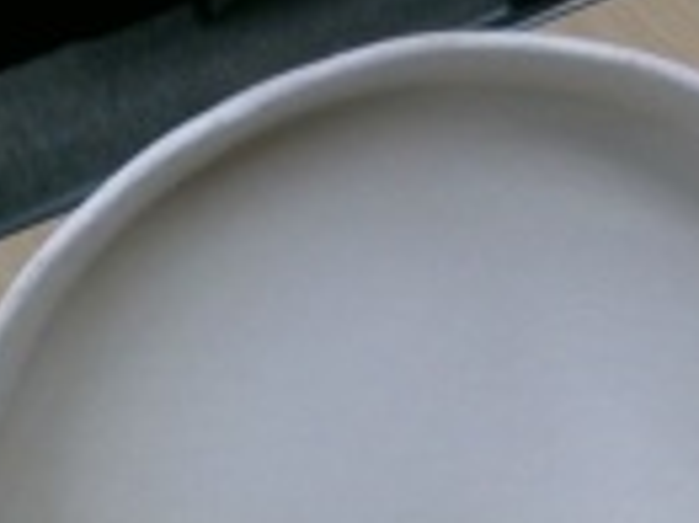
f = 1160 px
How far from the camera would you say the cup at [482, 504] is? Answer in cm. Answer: Roughly 7.8 centimeters.
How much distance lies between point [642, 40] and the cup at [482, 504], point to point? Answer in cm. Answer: Estimated: 57.6 centimeters.
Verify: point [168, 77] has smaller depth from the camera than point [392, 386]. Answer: No
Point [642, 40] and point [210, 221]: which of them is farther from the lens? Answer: Point [642, 40] sits farther back.
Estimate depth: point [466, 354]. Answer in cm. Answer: Close to 7.8 centimeters.
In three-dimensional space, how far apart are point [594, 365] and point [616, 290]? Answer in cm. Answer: Somewhere around 0.5 centimeters.
